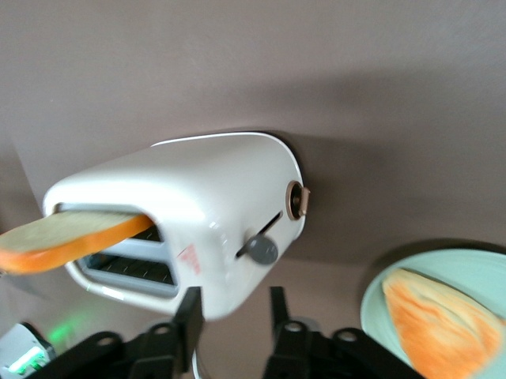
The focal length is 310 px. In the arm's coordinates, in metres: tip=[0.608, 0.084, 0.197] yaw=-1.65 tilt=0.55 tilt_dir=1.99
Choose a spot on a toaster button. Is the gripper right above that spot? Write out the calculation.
Toaster button: pixel (262, 249)
Going straight down, the gripper lands at: (337, 177)
Offset right in the picture ≈ -0.016 m
Offset up in the picture ≈ -0.011 m
Picture right, in the arm's axes = (cos(yaw), sin(yaw)) = (cos(-1.65), sin(-1.65)) = (-0.079, -0.997)
Picture up, in the arm's axes = (-sin(yaw), cos(yaw)) = (0.997, -0.079)
Move = offset right · picture right + offset up · picture up = -0.016 · (-0.079, -0.997) + (-0.011) · (0.997, -0.079) = (-0.010, 0.017) m
Goal = tip + move = (0.608, 0.084) + (-0.010, 0.017) = (0.598, 0.101) m
Length of the move = √((-0.010)² + 0.017²) = 0.01972 m
Lined up (within 0.02 m)? 0.01972 < 0.02, so yes
